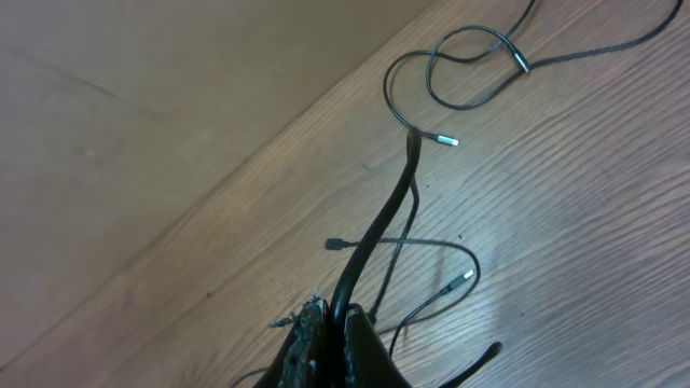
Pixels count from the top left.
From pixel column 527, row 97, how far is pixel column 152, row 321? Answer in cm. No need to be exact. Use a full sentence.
Pixel column 527, row 97 and pixel column 152, row 321 sit about 74 centimeters from each other.
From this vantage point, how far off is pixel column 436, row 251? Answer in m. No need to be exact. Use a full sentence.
The distance from the camera to pixel column 436, row 251 is 0.47 meters.
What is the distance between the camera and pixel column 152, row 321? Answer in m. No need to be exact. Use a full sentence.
The distance from the camera to pixel column 152, row 321 is 0.66 meters.
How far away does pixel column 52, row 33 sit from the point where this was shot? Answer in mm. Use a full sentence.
The distance between the lens and pixel column 52, row 33 is 339 millimeters.
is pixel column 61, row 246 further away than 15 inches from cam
Yes
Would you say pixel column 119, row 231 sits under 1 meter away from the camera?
Yes
